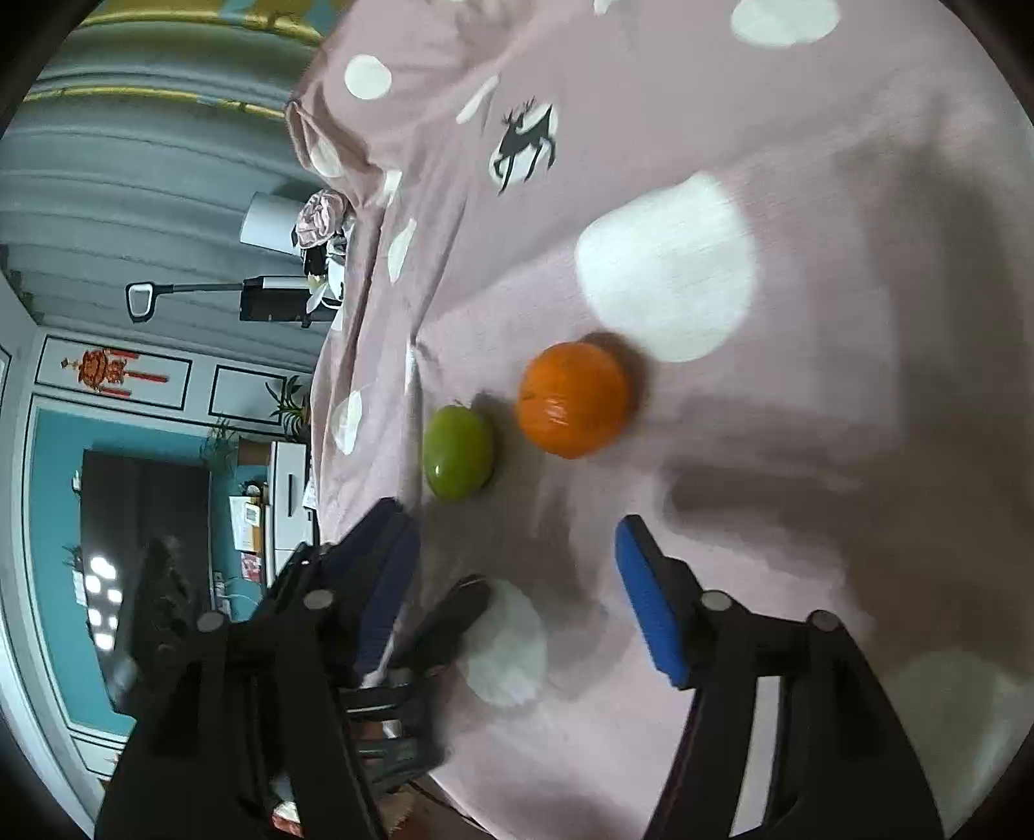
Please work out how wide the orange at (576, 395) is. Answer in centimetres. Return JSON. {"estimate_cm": 4.0}
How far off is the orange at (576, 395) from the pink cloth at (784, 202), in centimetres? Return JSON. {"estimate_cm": 9.4}
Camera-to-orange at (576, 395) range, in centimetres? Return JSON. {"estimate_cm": 13.2}
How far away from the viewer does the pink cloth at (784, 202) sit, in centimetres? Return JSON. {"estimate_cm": 8.4}
